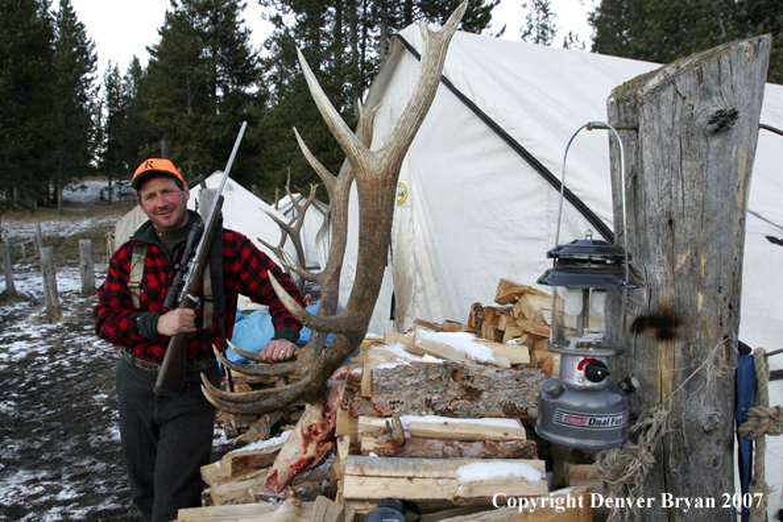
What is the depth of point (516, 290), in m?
3.504
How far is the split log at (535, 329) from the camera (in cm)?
308.4
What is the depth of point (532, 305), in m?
3.248
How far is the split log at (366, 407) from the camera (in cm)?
237.5
